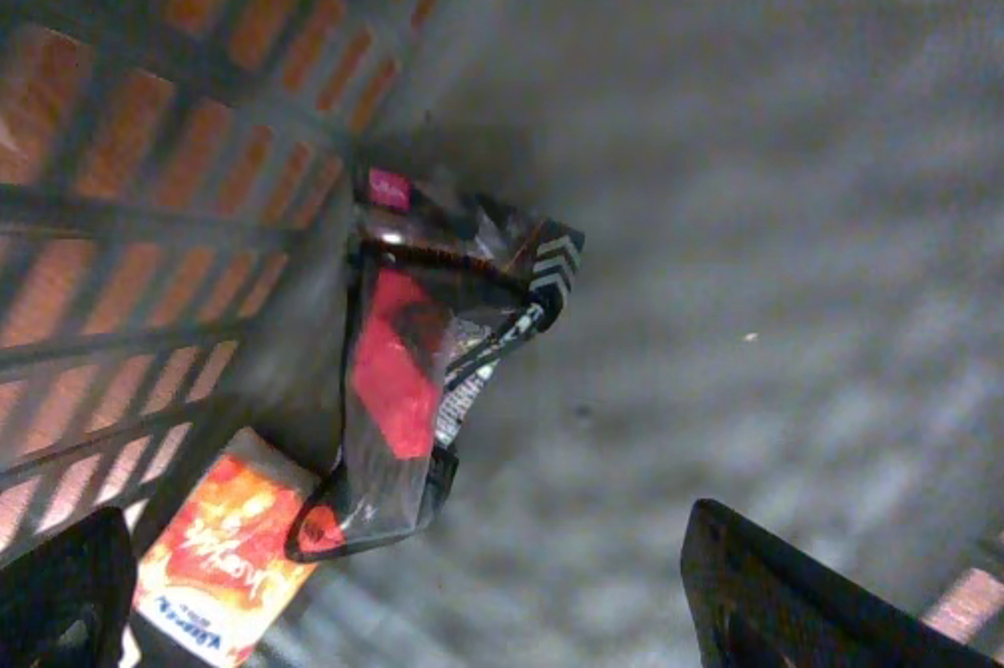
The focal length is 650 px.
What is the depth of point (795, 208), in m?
0.21
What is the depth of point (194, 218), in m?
0.16
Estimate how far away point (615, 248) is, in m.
0.22
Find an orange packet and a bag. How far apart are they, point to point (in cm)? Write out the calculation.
Orange packet: pixel (218, 585), depth ≈ 22.9 cm
Bag: pixel (462, 262), depth ≈ 21.0 cm
Difference across the image ≈ 14.2 cm
Depth difference = 22.9 − 21.0 = 1.9 cm
Total distance = √(difference across the image² + depth difference²) = √(14.2² + 1.9²) = 14.3 cm
